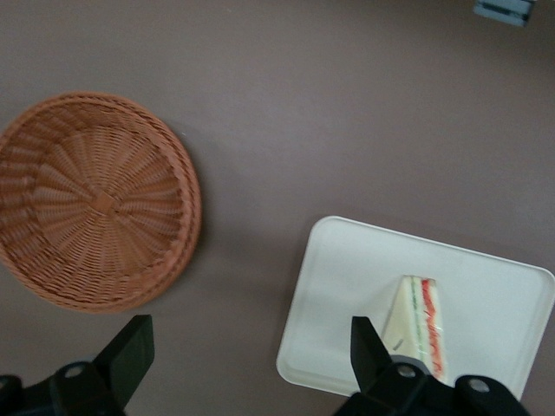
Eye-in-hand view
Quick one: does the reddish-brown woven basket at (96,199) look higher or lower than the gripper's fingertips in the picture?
Higher.
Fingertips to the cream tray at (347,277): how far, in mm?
360 millimeters.
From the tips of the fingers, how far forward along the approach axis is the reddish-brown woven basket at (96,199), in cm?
32.5 centimeters.
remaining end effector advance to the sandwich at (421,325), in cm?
26.7 centimeters.
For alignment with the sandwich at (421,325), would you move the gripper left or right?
Right.
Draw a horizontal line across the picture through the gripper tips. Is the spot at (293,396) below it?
Yes.
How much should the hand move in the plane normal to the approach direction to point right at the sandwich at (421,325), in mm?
204 millimeters to the right, 147 millimeters down.
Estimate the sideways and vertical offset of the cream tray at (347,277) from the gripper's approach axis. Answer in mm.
115 millimeters to the right, 100 millimeters down.
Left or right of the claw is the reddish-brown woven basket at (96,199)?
Left.
